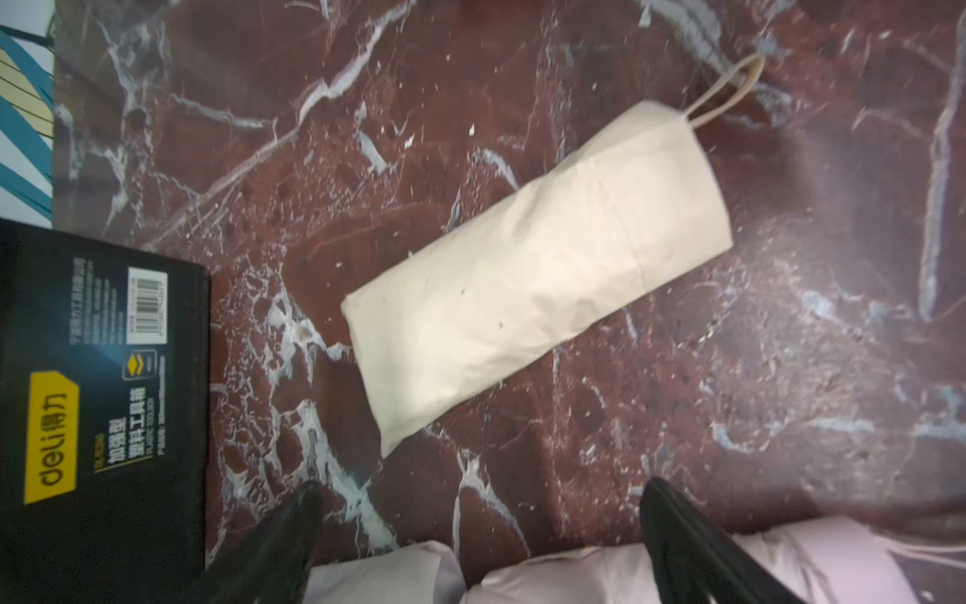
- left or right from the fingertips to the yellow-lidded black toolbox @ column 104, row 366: Left.
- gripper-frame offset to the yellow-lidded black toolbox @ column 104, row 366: 20.2 cm to the left, then 2.3 cm down, then 8.4 cm forward.
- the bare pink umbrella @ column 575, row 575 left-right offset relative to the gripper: 3.7 cm to the right.
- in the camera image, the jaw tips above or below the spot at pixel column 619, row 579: Above.
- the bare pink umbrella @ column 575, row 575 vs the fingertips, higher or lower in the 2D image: Lower.
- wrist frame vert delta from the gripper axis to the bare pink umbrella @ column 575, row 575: 6.2 cm down.
